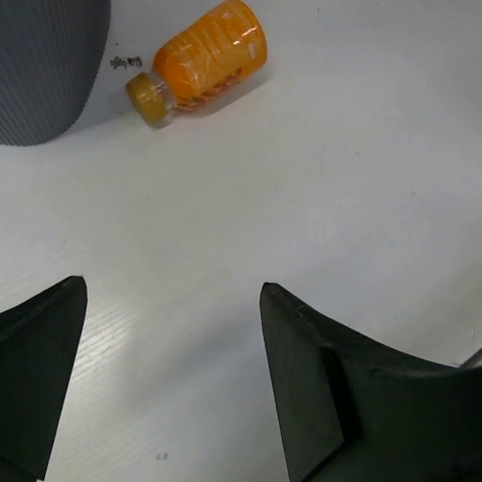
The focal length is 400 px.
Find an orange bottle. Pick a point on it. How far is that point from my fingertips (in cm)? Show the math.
Where the fingertips would meet: at (171, 289), depth ≈ 14.9 cm
Orange bottle: at (221, 49), depth ≈ 31.1 cm
Ahead = object depth - fingertip depth = 31.1 - 14.9 = 16.2 cm
Right of the fingertips ≈ 3.4 cm
Down from the fingertips ≈ -17.1 cm
Total distance = sqrt(ahead^2 + right^2 + down^2) = sqrt(16.2^2 + 3.4^2 + (-17.1)^2) = 23.8 cm
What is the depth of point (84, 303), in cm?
14.7
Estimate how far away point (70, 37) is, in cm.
26.9
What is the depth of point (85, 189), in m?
0.332
